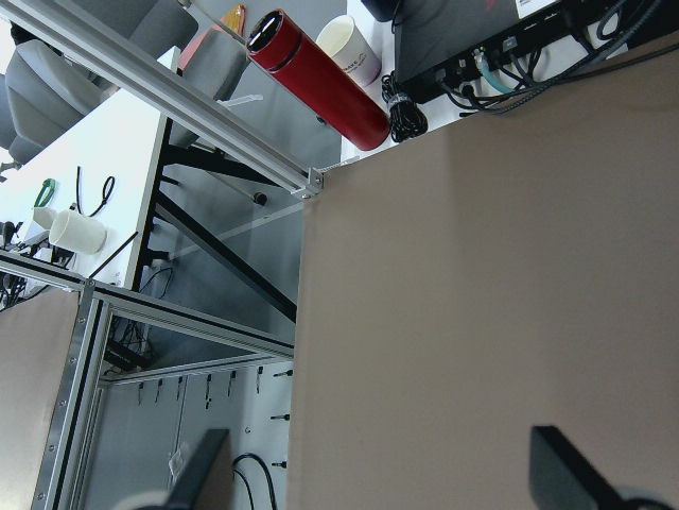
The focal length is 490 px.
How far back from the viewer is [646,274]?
394 mm

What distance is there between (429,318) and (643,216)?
0.700ft

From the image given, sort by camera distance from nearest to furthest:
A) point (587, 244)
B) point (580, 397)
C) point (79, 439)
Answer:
1. point (580, 397)
2. point (587, 244)
3. point (79, 439)

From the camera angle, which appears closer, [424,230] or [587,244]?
[587,244]

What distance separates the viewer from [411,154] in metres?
0.630

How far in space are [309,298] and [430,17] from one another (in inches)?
17.08

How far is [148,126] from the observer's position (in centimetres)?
132.6

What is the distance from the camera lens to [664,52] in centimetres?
45.6

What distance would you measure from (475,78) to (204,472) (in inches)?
25.22

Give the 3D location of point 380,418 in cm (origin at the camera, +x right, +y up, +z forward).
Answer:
(4.2, -16.7, 51.4)

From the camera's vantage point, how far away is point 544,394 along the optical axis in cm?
40.9

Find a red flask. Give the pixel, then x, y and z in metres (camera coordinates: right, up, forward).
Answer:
(319,74), at (-0.026, 0.239, 0.646)

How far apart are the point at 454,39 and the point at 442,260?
31.3 centimetres

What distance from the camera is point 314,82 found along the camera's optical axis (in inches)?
25.46

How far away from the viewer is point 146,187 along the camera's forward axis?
1176 millimetres

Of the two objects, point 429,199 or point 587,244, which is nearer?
point 587,244

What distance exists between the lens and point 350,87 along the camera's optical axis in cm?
68.5

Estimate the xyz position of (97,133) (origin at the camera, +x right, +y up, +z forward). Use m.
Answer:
(-0.789, 0.404, 1.603)
